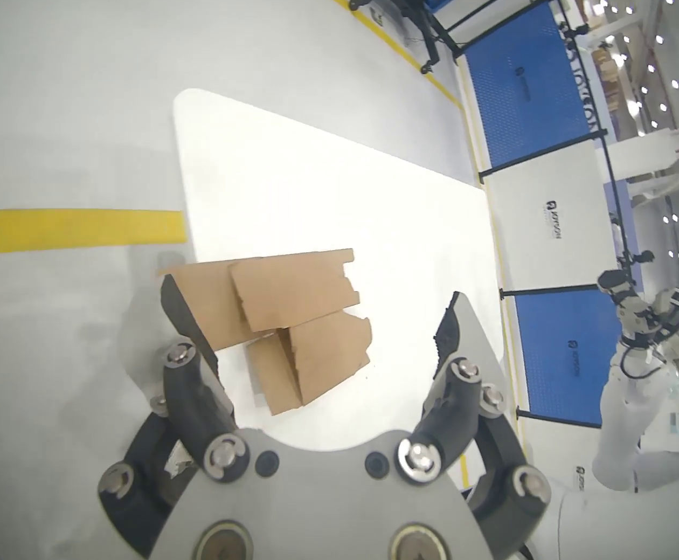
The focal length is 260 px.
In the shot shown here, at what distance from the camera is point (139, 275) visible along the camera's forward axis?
0.663 meters

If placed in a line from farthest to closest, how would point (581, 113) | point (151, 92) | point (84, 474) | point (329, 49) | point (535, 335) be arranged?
1. point (535, 335)
2. point (581, 113)
3. point (329, 49)
4. point (151, 92)
5. point (84, 474)

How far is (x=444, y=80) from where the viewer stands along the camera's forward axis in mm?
2709

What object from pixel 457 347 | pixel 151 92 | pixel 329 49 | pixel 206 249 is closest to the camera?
pixel 457 347

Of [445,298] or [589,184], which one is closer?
[445,298]

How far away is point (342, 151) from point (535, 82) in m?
3.564

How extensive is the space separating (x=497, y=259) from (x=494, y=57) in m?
2.287

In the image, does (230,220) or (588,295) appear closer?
(230,220)

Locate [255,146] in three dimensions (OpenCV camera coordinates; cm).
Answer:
(-8.9, -14.2, 26.7)

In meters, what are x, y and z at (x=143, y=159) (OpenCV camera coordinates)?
(-0.577, -0.355, 0.704)

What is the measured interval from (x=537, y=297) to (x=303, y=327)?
3.429m

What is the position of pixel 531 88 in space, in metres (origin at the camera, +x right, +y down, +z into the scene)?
(2.022, -2.013, 2.651)

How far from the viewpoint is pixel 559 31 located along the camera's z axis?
237.9 cm

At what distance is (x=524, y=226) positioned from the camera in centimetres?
287.7

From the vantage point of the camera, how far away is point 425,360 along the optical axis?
0.509m

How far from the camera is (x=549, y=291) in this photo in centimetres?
278.8

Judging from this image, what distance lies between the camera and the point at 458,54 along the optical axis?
3.071 metres

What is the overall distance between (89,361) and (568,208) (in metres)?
3.653

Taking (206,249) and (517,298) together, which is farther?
(517,298)

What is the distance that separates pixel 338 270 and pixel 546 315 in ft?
11.124

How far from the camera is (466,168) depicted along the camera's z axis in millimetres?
2782

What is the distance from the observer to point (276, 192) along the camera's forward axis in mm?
282

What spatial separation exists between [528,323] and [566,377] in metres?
0.665
